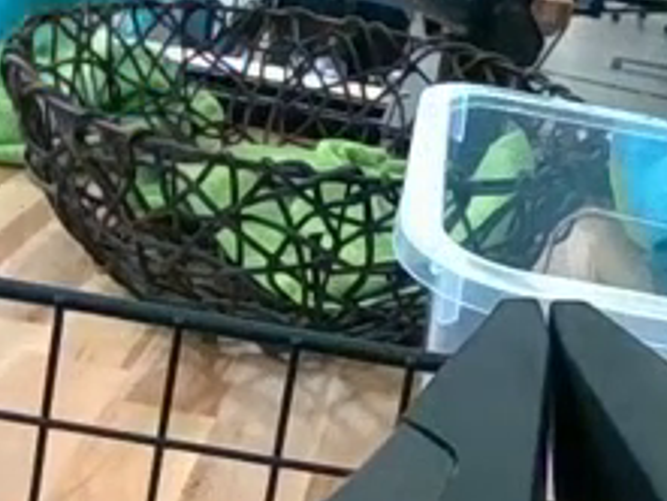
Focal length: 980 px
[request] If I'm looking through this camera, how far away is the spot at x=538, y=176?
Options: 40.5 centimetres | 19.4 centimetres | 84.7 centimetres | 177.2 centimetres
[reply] 40.5 centimetres
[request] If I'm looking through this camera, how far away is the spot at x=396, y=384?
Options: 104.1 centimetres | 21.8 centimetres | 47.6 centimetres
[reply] 47.6 centimetres
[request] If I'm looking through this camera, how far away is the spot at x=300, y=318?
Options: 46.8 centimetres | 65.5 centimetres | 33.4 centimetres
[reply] 46.8 centimetres
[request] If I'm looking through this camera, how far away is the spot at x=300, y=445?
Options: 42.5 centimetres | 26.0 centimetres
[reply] 42.5 centimetres
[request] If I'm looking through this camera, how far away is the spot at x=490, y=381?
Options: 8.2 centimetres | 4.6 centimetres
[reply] 8.2 centimetres
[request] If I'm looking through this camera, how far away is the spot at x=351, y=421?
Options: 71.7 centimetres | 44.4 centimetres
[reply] 44.4 centimetres
